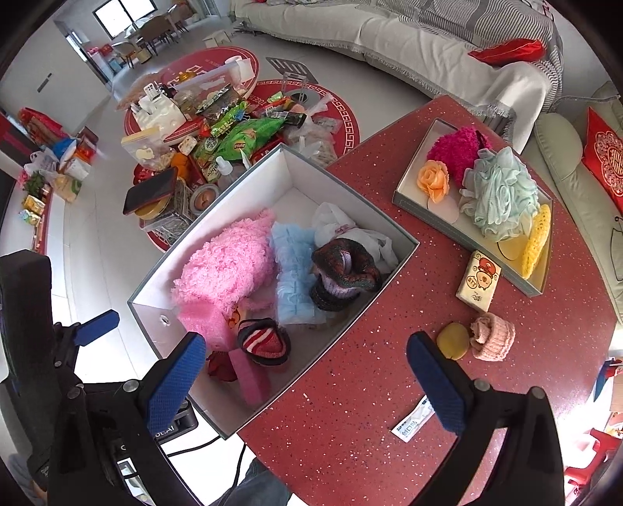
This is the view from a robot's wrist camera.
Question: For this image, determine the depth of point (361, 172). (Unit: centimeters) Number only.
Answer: 37.2

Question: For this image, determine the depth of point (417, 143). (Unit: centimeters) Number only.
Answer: 38.0

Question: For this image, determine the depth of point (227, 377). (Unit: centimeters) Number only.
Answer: 25.3

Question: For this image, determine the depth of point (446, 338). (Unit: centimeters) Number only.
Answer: 26.8

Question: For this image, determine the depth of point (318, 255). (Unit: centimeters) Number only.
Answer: 22.6

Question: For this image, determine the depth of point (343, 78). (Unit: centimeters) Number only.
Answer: 123.3

